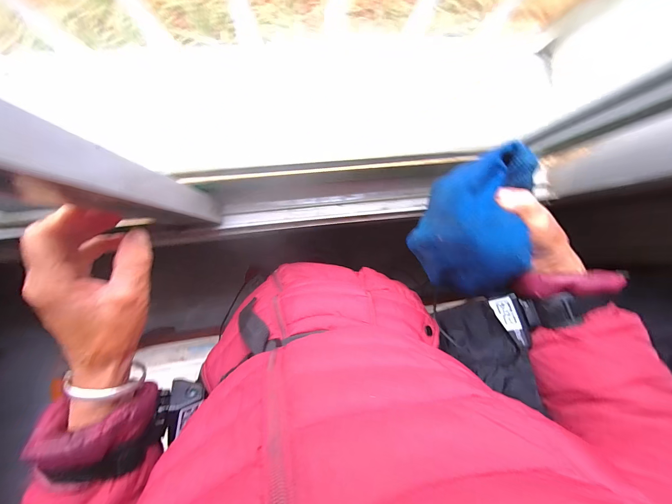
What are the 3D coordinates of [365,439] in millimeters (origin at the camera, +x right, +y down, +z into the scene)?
(15, 98, 153)

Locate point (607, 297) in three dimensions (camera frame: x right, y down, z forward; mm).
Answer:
(275, 46, 296)

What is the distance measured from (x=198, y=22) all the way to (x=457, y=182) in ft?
8.418

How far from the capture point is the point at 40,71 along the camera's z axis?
0.481 metres

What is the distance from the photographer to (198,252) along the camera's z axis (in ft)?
3.918

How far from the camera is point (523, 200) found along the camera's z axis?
301mm

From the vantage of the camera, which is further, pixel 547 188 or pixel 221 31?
pixel 221 31

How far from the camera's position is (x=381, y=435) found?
0.154m

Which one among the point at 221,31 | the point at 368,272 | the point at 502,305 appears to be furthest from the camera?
the point at 221,31

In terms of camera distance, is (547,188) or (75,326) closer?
(75,326)

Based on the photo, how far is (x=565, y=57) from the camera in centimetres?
47.1

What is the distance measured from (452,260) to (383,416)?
0.248m

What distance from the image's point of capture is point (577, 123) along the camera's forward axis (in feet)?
1.031

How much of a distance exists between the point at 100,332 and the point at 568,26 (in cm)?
71.1

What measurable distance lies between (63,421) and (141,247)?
0.508 ft

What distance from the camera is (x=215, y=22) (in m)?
2.119

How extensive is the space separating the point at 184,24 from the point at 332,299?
250.8 cm

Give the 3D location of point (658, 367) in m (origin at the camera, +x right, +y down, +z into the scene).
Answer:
(0.309, 0.110, 0.280)

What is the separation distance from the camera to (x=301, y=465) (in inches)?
5.71

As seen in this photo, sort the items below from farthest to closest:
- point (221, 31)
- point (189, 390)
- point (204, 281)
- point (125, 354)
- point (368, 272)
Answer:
point (221, 31) → point (204, 281) → point (368, 272) → point (189, 390) → point (125, 354)

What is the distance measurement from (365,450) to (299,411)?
0.158 ft

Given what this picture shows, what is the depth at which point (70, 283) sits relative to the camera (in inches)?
8.28

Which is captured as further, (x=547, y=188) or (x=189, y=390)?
(x=547, y=188)
